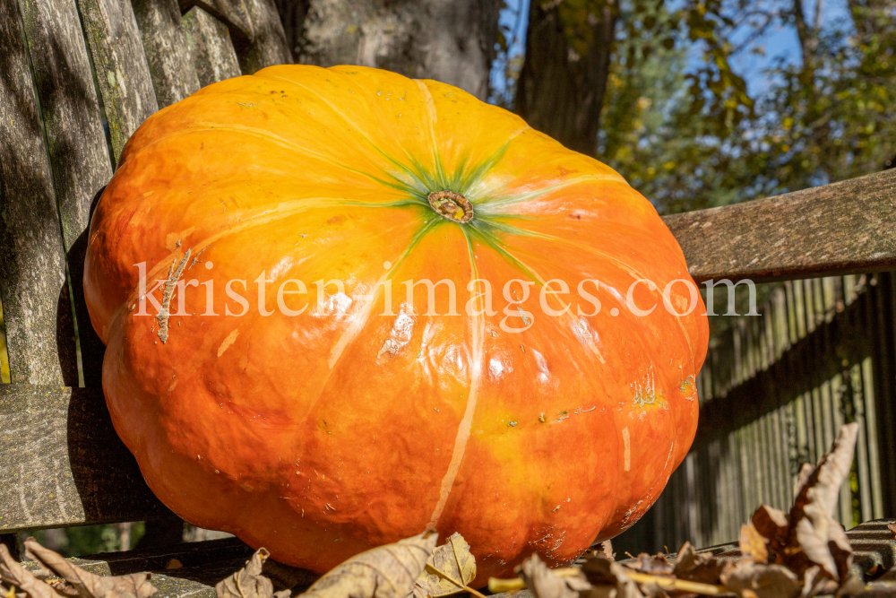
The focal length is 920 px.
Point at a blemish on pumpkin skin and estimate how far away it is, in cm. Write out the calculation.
Pixel: (168, 293)
Edge pixels: (162, 343), (187, 249)
Span in the image = sqrt((187 - 162)^2 + (343 - 249)^2) = 97 px
Real span: about 7.3 cm
Depth = focal length * real span / span in the image = 920 * 7.3 / 97 = 69.2 cm
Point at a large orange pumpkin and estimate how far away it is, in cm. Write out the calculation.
Pixel: (375, 353)
Edge pixels: (93, 237), (693, 411)
Span in the image = sqrt((693 - 93)^2 + (411 - 237)^2) = 625 px
Real span: about 47.4 cm
Depth = focal length * real span / span in the image = 920 * 47.4 / 625 = 69.8 cm
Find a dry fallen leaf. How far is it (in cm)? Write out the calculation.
Pixel: (818, 513)
Edge pixels: (800, 576), (841, 427)
Span in the image = sqrt((841 - 800)^2 + (576 - 427)^2) = 155 px
Real span: about 9.3 cm
Depth = focal length * real span / span in the image = 920 * 9.3 / 155 = 55.2 cm
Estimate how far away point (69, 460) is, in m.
0.782
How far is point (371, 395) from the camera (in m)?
0.652
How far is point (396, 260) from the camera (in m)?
0.698
